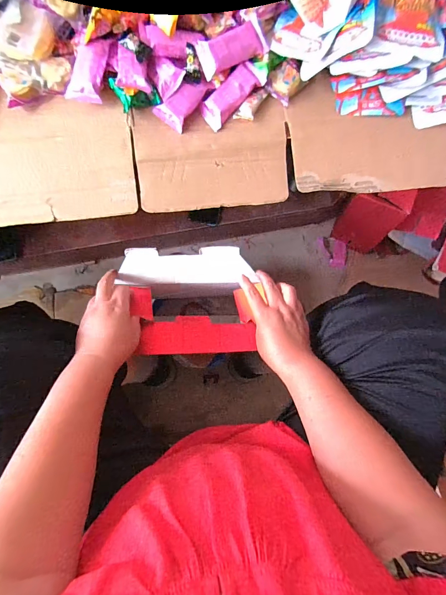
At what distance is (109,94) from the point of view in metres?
0.422

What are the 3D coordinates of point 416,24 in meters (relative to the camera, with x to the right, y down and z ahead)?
(0.245, -0.344, 0.394)

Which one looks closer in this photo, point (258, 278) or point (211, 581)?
point (211, 581)

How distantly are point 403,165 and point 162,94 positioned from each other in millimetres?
369

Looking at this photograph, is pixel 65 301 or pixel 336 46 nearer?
pixel 336 46

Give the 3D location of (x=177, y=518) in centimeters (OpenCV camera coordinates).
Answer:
(-4.0, 19.8, 27.9)

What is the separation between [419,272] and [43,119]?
0.939m

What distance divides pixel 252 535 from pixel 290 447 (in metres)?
0.167

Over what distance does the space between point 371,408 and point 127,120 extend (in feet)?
1.654

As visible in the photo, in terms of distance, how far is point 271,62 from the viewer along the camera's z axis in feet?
1.465

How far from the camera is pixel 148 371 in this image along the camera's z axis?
2.209 feet

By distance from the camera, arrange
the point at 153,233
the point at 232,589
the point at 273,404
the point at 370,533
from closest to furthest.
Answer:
the point at 232,589 → the point at 370,533 → the point at 273,404 → the point at 153,233

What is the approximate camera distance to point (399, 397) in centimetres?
38.8

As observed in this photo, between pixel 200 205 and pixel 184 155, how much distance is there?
0.237 feet

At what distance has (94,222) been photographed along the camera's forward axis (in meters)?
0.784

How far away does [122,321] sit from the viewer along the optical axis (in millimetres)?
445

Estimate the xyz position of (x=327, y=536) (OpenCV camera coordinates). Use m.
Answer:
(0.080, 0.184, 0.241)

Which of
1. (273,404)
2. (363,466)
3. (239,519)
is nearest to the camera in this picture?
(239,519)

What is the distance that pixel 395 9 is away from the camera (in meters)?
0.403

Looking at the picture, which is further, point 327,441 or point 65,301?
point 65,301

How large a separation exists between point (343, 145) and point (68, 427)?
0.521 metres

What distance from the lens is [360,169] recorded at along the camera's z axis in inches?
18.61

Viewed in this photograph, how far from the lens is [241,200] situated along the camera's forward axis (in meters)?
0.471
